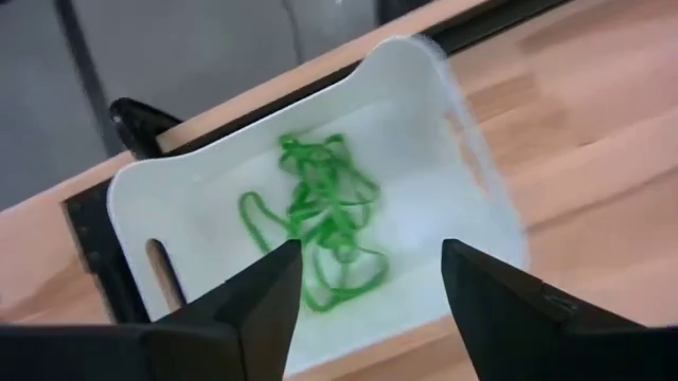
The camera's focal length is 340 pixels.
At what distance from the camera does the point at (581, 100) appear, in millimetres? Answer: 236 millimetres
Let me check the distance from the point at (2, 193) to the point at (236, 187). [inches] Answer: 61 inches
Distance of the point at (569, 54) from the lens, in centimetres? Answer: 24 centimetres
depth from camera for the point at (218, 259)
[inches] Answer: 10 inches
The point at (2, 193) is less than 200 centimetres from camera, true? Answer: yep
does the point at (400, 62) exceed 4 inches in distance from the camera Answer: yep
